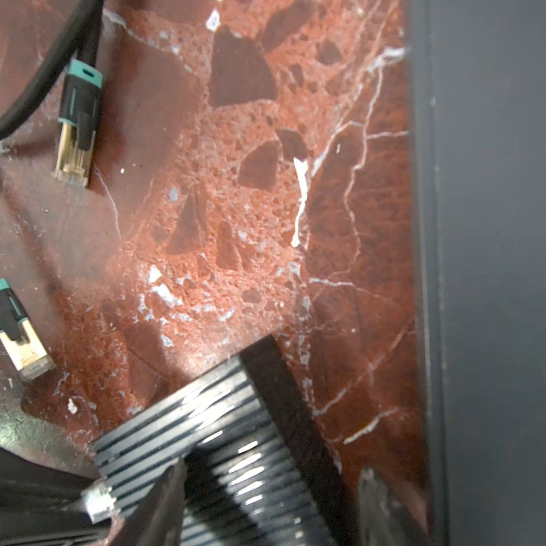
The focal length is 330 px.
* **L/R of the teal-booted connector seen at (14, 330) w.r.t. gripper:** left
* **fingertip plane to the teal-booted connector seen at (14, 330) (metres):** 0.05
